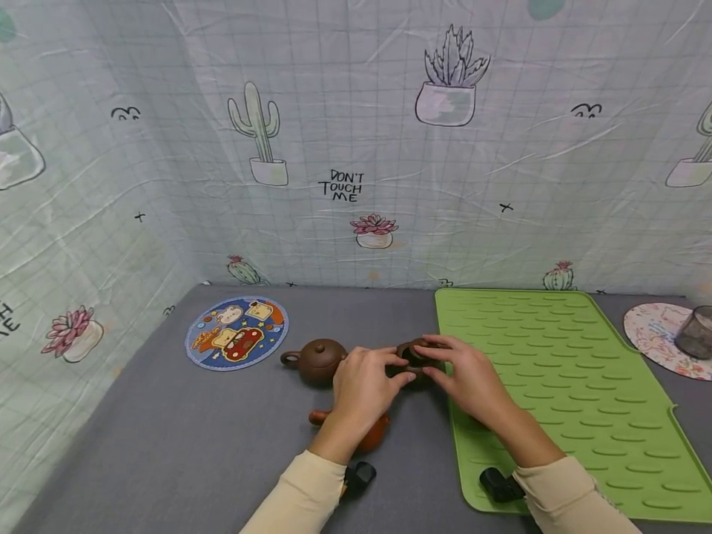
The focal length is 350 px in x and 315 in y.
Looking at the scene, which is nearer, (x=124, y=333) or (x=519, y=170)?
(x=519, y=170)

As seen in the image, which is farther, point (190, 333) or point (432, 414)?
point (190, 333)

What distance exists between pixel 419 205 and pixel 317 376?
34.3 cm

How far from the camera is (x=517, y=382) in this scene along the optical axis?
0.530 m

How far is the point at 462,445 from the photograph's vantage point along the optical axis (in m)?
0.460

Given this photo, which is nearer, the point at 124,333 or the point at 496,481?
the point at 496,481

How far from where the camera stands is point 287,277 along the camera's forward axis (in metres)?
0.737

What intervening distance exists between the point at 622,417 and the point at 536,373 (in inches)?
4.75

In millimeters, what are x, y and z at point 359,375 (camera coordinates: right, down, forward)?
(5, 151, 438)

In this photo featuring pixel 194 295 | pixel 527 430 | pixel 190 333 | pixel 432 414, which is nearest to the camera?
pixel 527 430

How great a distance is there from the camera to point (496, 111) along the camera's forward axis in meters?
0.458

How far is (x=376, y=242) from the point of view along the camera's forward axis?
2.098ft

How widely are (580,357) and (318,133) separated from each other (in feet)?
1.882

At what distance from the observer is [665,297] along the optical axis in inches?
26.22

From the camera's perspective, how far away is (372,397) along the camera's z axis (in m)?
0.418

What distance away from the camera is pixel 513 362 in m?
0.559

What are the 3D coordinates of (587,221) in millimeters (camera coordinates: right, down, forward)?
(386, -84, 568)

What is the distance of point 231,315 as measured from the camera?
0.676 metres

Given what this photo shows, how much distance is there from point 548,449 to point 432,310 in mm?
333

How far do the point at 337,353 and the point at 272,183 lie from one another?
0.317m

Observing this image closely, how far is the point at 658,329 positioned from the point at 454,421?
1.423 ft

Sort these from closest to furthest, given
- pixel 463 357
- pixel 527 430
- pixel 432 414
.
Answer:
1. pixel 527 430
2. pixel 463 357
3. pixel 432 414

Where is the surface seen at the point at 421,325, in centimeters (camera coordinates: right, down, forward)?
(12.0, 11.8, 63.3)
